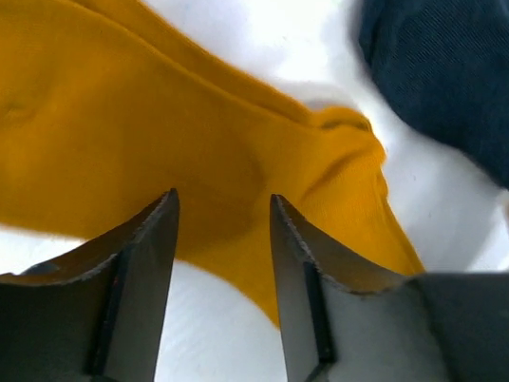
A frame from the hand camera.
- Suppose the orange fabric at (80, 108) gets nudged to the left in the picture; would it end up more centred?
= no
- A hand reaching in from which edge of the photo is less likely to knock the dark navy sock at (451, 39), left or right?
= left
